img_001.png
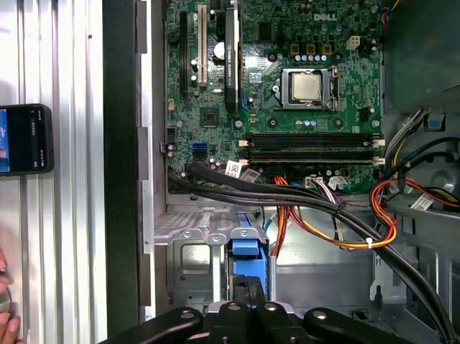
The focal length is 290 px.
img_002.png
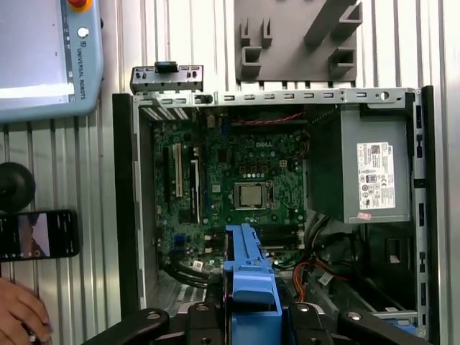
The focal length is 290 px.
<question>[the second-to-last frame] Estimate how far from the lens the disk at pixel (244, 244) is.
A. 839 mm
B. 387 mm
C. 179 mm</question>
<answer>C.</answer>
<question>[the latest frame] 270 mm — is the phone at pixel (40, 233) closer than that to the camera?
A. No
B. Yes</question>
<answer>A.</answer>
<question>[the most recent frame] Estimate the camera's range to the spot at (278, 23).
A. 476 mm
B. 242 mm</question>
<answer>A.</answer>
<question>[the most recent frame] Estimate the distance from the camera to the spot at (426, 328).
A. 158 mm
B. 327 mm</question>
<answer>B.</answer>
